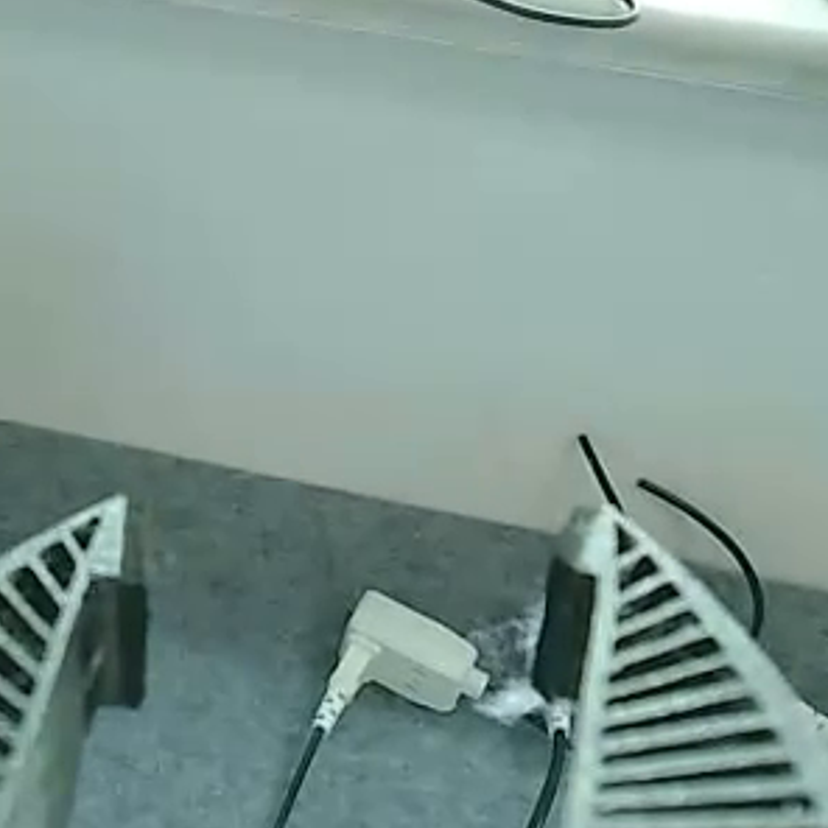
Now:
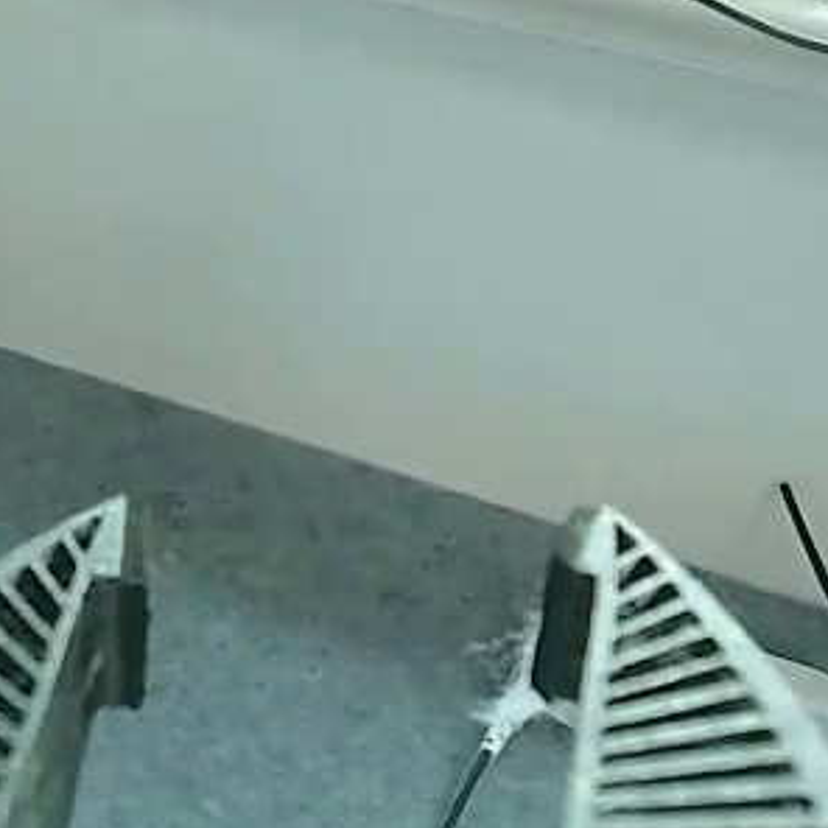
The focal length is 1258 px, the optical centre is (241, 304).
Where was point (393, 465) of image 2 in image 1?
[212, 457]
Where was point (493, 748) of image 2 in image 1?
[325, 724]
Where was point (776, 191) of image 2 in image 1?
[538, 158]
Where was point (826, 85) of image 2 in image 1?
[569, 54]
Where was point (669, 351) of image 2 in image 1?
[460, 319]
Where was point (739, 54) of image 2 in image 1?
[487, 30]
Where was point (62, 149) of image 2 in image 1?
out of view
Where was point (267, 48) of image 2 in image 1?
[40, 53]
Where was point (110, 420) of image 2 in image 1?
out of view
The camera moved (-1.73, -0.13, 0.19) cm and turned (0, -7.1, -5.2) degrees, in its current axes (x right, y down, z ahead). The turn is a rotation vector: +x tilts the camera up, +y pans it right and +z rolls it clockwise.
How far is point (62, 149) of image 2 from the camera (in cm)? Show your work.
Same point in image 1: out of view, so can't triangulate
Estimated depth ≈ 55.2 cm
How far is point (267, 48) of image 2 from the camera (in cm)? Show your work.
Same point in image 1: (40, 53)
Lens distortion: small
Without the rotation = (40, 53) rotated by (0, 7.1, 5.2) degrees = (221, 46)
Parallax in x = 221 - 267 = -46 px
Pixels from centre = 221 - 241 = -20 px
Depth = (focal length × move right - pixels from centre × move ahead) / parallax = (1258 × (-1.73) - (-20) × 0.19) / (-46) = (-2176.34 - (-3.8)) / (-46) = -2172.54 / (-46) = 47.2 cm
